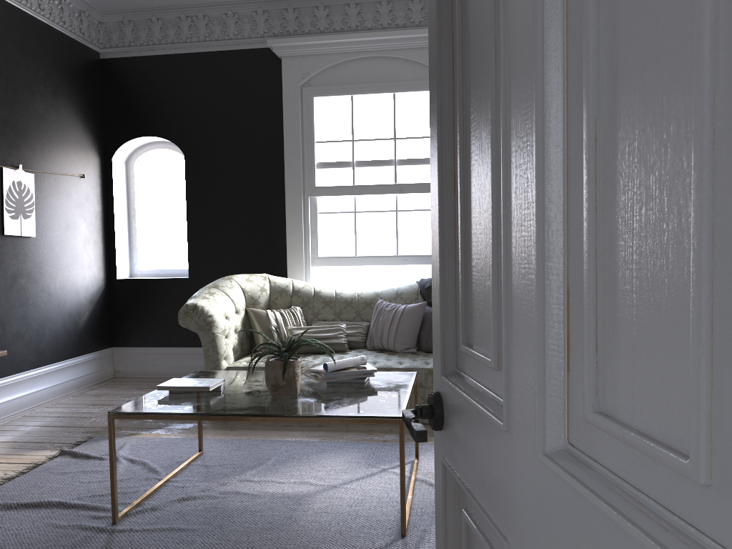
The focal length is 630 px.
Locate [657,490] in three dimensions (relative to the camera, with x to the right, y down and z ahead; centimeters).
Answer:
(26, 18, 56)

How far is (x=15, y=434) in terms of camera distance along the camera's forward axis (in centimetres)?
478

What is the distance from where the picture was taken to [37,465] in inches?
159

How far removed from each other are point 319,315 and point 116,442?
2.12 meters

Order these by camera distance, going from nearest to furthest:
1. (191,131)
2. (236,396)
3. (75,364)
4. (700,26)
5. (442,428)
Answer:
(700,26) → (442,428) → (236,396) → (75,364) → (191,131)

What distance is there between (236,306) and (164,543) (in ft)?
9.40

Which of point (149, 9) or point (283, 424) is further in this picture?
point (149, 9)

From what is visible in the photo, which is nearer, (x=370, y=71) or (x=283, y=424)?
(x=283, y=424)

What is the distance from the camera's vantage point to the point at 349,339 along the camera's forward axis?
5.67 m

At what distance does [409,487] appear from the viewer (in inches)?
136

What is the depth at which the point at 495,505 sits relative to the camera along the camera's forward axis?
0.95 m

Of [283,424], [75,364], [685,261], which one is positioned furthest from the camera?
[75,364]

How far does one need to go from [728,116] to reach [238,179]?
21.4ft

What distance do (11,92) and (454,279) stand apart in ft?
18.3

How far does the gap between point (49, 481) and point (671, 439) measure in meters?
3.97

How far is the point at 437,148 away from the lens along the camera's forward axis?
1.23m

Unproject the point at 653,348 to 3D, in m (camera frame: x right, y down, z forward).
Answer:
(0.26, 0.05, 0.56)

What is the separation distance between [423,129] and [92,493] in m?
4.43

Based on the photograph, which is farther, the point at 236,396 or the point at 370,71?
the point at 370,71

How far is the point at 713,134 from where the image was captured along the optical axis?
470mm

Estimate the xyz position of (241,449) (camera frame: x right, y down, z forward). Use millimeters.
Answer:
(-834, 1095, 4263)

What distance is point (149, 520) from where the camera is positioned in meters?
3.15

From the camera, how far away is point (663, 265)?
0.55 m
